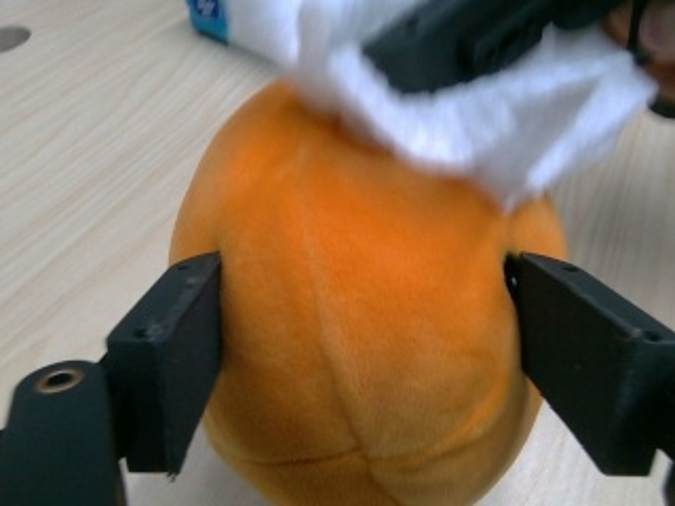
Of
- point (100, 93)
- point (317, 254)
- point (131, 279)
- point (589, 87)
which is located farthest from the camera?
point (100, 93)

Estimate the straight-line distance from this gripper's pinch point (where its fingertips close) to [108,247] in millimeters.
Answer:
164

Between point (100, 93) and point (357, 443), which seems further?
point (100, 93)

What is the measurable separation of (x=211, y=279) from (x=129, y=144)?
231 millimetres

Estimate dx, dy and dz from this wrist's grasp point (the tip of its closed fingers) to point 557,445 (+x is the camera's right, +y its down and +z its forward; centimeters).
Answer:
(7.2, 6.2, 5.2)

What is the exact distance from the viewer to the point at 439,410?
7.9 centimetres

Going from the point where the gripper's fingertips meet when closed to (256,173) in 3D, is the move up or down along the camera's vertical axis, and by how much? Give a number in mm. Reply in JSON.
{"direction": "up", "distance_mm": 23}

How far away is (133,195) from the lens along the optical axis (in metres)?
0.25

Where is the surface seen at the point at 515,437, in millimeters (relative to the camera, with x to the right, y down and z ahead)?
(35, 37, 91)

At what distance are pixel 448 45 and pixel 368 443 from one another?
0.255 feet

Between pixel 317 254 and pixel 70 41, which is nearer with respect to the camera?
pixel 317 254

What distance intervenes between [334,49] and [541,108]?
46 mm

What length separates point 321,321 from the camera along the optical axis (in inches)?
3.06

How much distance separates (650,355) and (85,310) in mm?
208

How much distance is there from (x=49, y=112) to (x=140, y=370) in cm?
30.6

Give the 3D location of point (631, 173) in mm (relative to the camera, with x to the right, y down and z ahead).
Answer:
(164, -44, 257)

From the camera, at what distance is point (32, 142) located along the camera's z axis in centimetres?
27.8

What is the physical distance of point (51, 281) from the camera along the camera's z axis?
212 mm

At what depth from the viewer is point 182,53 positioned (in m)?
0.34

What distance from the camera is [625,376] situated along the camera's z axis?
0.07m

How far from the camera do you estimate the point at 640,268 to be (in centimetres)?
21.6

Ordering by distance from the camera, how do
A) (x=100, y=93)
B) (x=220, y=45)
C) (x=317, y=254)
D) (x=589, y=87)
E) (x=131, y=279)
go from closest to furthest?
(x=317, y=254), (x=589, y=87), (x=131, y=279), (x=100, y=93), (x=220, y=45)

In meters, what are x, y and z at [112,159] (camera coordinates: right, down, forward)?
(-0.133, -0.056, 0.268)

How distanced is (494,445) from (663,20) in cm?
10.4

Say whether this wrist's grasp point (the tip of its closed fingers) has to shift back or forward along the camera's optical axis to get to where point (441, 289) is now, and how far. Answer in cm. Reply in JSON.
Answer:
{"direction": "back", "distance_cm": 3.4}

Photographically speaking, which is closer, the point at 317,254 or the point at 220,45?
the point at 317,254

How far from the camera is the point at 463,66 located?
9.7 centimetres
